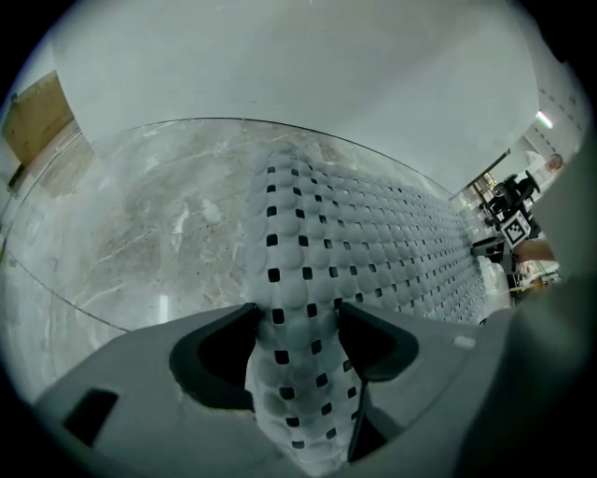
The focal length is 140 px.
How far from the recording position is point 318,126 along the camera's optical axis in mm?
253

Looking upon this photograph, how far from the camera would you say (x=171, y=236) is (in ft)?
0.35

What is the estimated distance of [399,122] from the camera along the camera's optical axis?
0.23 m

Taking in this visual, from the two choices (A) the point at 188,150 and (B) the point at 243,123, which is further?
(B) the point at 243,123

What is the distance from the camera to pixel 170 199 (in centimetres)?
11.8

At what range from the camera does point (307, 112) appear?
226 millimetres

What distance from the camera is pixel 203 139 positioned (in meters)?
0.17

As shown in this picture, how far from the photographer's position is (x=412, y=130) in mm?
240

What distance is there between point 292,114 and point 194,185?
0.23m

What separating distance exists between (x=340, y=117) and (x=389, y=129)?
4.97 inches

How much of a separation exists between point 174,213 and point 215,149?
111 mm

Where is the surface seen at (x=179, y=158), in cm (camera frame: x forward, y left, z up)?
(14.3, 16.0, 10.5)

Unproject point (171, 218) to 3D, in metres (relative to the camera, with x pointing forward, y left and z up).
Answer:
(0.111, 0.125, 0.016)

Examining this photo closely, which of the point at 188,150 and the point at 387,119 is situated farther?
the point at 387,119

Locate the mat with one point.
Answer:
(372, 251)

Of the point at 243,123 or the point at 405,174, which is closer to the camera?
the point at 243,123

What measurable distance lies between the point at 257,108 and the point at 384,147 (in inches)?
12.12

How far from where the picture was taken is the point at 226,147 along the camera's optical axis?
0.17m
